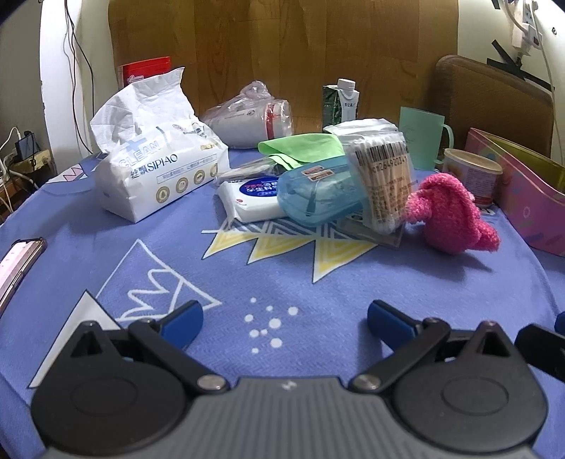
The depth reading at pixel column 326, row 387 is 5.7 cm.
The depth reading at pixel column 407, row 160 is 19.6 cm.
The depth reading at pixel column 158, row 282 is 16.4 cm.
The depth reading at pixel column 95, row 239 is 20.1 cm.
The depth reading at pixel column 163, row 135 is 24.1 cm.
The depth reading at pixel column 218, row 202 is 25.7 cm.
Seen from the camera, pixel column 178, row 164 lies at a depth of 24.5 cm.
